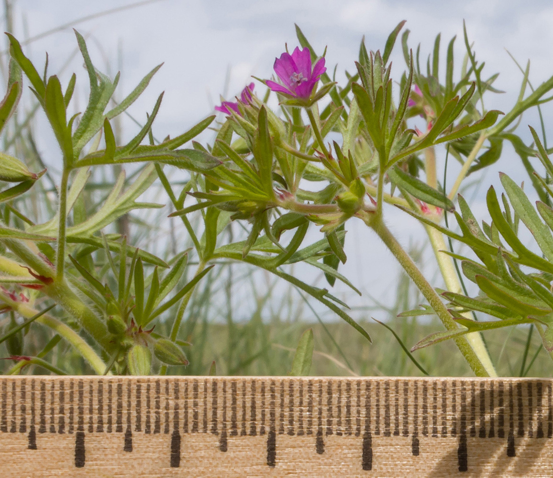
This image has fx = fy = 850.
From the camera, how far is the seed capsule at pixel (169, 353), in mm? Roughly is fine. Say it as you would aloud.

Ninety-six millimetres.

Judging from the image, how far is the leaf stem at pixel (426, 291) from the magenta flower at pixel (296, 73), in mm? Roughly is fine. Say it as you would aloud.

Twenty-nine millimetres.

